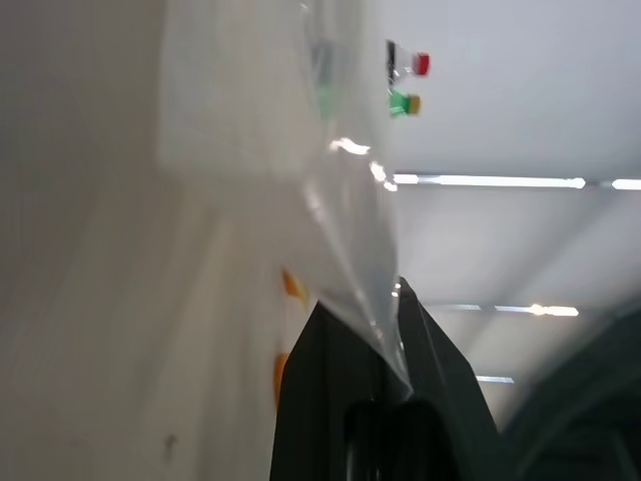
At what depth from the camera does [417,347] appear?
6.7 cm

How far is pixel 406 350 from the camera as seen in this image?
0.07m

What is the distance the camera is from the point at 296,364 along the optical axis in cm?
6.8

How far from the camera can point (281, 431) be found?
62 mm

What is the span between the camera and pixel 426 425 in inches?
2.42

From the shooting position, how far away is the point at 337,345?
0.224 feet

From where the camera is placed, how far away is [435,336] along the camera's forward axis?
0.07 m
